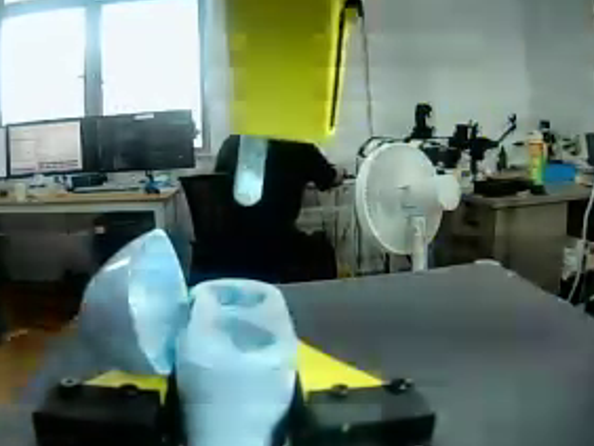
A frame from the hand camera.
Prompt: What's the depth of the case near (234,367) in this frame?
Response: 8.7 cm

Prompt: Taking the surface at (293,87) as the closer one, how much farther is the surface at (399,15)?
Response: 263.6 cm

Prompt: distance camera the surface at (32,375)
Response: 38.6 cm

Prompt: Depth of the surface at (203,72) from the viewer?
Response: 280.3 cm

Prompt: Tell me: the surface at (83,15) or the surface at (561,282), which is nearer the camera?
Response: the surface at (561,282)

